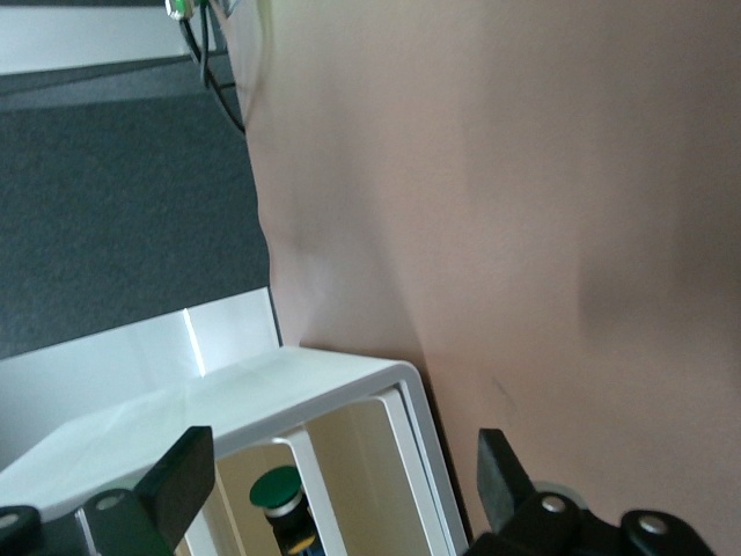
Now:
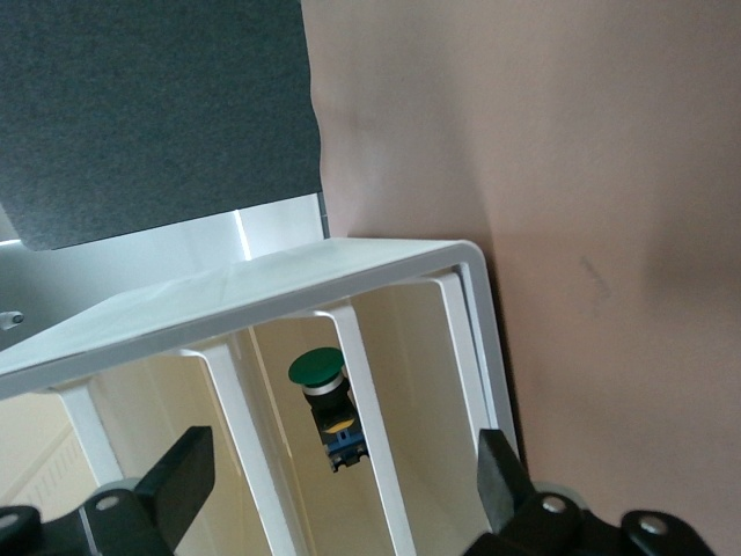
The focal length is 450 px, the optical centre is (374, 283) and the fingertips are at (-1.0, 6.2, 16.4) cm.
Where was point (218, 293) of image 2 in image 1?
[180, 424]
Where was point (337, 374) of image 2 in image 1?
[296, 492]
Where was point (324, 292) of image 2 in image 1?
[281, 421]
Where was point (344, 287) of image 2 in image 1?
[299, 415]
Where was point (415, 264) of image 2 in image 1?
[360, 386]
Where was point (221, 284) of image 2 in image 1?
[180, 411]
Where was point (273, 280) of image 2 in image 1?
[233, 407]
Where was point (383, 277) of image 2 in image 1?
[334, 400]
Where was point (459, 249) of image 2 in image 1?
[397, 369]
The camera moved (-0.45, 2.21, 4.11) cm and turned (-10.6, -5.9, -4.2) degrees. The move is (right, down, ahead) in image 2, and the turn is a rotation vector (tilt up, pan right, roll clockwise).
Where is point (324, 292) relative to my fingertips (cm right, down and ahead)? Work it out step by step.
In image 1: (281, 421)
Lens distortion: small
Corrected for the turn = (281, 421) rotated by (10.6, 5.9, 4.2) degrees = (325, 327)
Disparity in y = 327 - 292 = 35 px
Pixels from centre = 327 - 283 = 44 px
Depth = (focal length * move down - pixels from centre * move ahead) / disparity = (450 * 2.21 - 44 * 4.11) / 35 = (994.5 - 180.84) / 35 = 813.66 / 35 = 23.2 cm
Right of the camera = (x - centre x) * depth / focal length = (324 - 374) * 23.2 / 450 = -2.6 cm
Down from the camera = (y - centre y) * depth / focal length = (292 - 283) * 23.2 / 450 = 0.5 cm
Offset = (right, down, depth) - fingertips = (-2.6, 0.5, 23.2) - (-1.0, 6.2, 16.4) = (-1.6, -5.7, 6.8) cm
Is that point where the fingertips would close? no
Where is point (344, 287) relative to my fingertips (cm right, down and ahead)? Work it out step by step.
In image 1: (299, 415)
Lens distortion: small
Corrected for the turn = (299, 415) rotated by (10.6, 5.9, 4.2) degrees = (342, 323)
Disparity in y = 323 - 287 = 36 px
Pixels from centre = 323 - 283 = 40 px
Depth = (focal length * move down - pixels from centre * move ahead) / disparity = (450 * 2.21 - 40 * 4.11) / 36 = (994.5 - 164.4) / 36 = 830.1 / 36 = 23.1 cm
Right of the camera = (x - centre x) * depth / focal length = (344 - 374) * 23.1 / 450 = -1.5 cm
Down from the camera = (y - centre y) * depth / focal length = (287 - 283) * 23.1 / 450 = 0.2 cm
Offset = (right, down, depth) - fingertips = (-1.5, 0.2, 23.1) - (-1.0, 6.2, 16.4) = (-0.5, -6.0, 6.7) cm
Is that point where the fingertips would close? no
